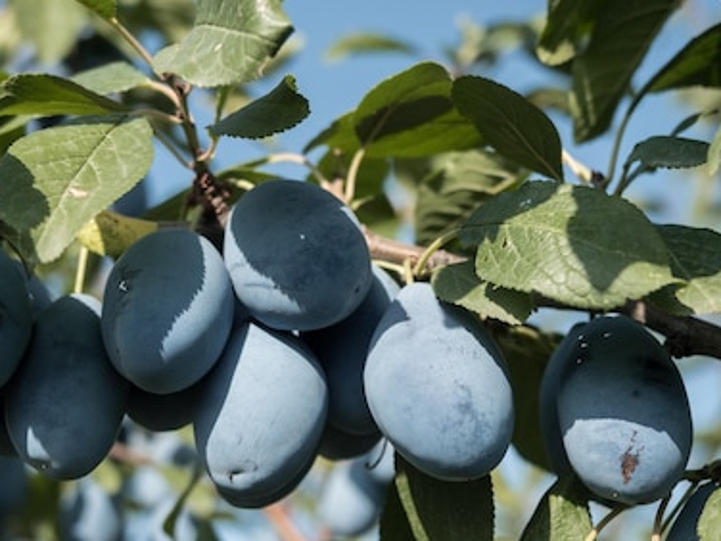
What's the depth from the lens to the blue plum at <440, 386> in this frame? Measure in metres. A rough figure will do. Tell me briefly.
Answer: 0.42 m or so.
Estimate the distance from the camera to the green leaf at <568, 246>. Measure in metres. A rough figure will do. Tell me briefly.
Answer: Somewhere near 0.41 m.
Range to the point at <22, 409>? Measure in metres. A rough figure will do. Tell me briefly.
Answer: Somewhere near 0.44 m.
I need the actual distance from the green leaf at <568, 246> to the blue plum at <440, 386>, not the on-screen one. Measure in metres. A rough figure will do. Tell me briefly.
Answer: 0.04 m or so.
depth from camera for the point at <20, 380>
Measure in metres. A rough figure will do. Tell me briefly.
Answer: Somewhere near 0.45 m.
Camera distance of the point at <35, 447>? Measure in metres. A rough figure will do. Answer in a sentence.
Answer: It's 0.44 m away.
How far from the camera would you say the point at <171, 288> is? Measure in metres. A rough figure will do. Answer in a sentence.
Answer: I'd say 0.43 m.
